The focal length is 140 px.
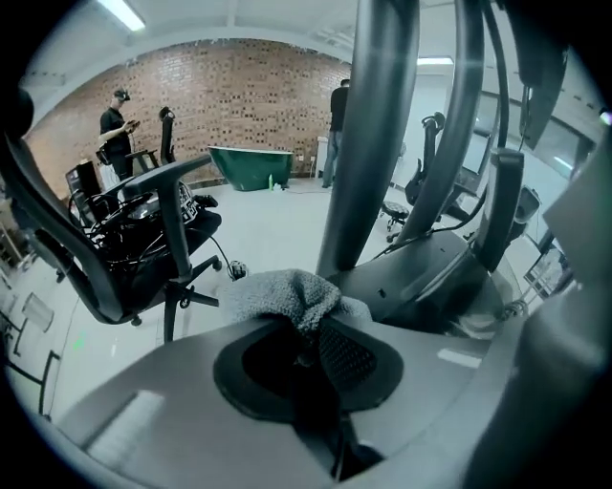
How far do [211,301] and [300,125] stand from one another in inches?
112.76

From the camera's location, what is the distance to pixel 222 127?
1695 mm

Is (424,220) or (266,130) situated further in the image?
(266,130)

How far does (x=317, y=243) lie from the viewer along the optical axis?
1.23 meters

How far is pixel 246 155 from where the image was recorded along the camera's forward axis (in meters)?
1.66

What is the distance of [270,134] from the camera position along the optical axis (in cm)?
207.2

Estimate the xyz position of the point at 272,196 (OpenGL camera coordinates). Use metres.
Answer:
(-0.462, 0.634, -1.933)

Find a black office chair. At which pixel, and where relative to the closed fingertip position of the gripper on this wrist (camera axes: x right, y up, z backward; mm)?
(174,229), offset (-354, 85, -194)

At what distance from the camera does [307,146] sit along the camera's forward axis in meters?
2.46

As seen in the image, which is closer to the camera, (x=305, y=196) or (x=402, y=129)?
(x=402, y=129)

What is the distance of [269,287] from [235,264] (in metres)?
0.79

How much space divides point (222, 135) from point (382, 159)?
2678 mm

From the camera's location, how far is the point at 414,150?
6.959ft

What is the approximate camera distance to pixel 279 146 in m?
2.27

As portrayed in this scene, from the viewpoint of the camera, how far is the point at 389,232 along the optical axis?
147.7 cm

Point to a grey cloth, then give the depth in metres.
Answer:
[287,291], 0.100 metres

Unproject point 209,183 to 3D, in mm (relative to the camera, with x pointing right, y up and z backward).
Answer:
(-1611, 980, -2086)

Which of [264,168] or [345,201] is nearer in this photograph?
[345,201]

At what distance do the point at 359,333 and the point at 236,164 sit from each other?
7.153 ft
